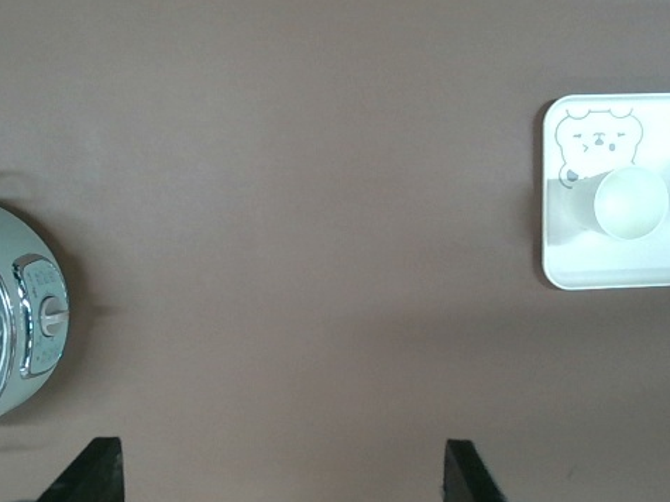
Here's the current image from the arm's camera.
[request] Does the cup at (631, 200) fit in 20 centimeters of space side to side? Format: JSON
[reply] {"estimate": true}
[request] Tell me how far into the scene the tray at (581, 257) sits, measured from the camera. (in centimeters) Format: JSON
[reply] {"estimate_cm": 63.6}
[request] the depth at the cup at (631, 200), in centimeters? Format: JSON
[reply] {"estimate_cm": 56.8}
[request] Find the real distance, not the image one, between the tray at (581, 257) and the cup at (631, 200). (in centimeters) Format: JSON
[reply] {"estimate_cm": 9.2}
